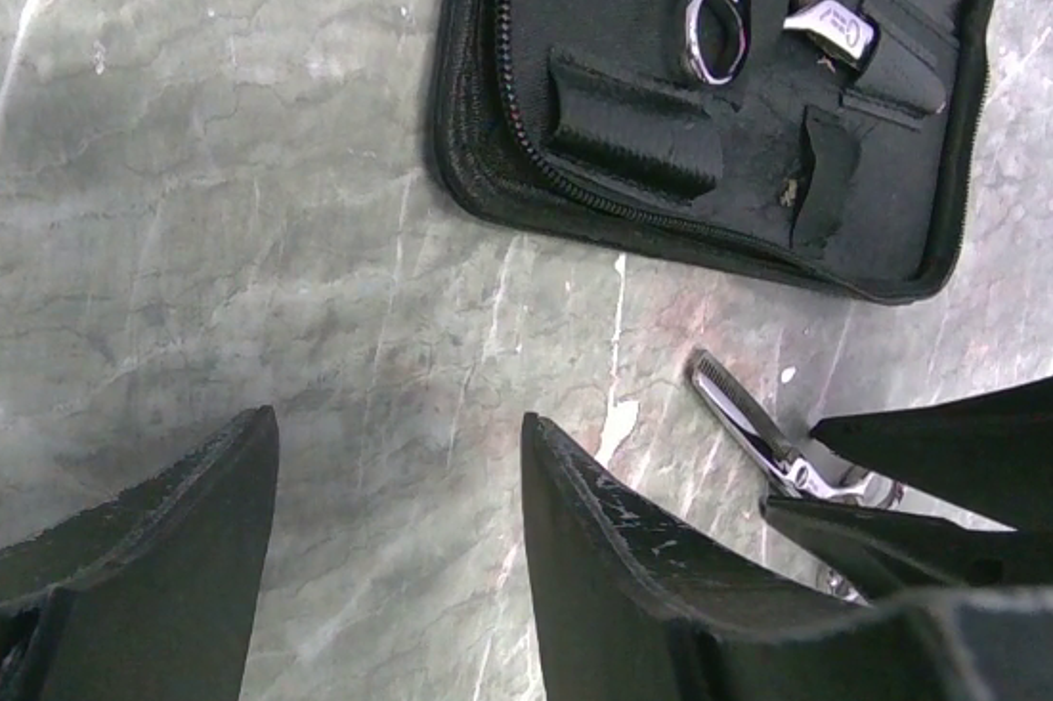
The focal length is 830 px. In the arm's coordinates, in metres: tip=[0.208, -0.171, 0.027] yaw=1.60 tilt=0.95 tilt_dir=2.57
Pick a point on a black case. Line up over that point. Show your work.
Black case: pixel (780, 176)
Where the gripper would land: (343, 410)
Error right in the image ≈ 0.130 m
Error up in the image ≈ 0.049 m
Image right, in the arm's axes = (cos(yaw), sin(yaw)) = (cos(1.60), sin(1.60)) = (-0.029, 1.000)
Image up, in the arm's axes = (-sin(yaw), cos(yaw)) = (-1.000, -0.029)
Move = error right · image right + error up · image up = 0.130 · (-0.029, 1.000) + 0.049 · (-1.000, -0.029) = (-0.053, 0.129) m
Target = tip + move = (0.208, -0.171) + (-0.053, 0.129) = (0.155, -0.042) m
Distance to move = √((-0.053)² + 0.129²) = 0.139 m
Already lined up (within 0.02 m)? 0.139 ≥ 0.02, so no
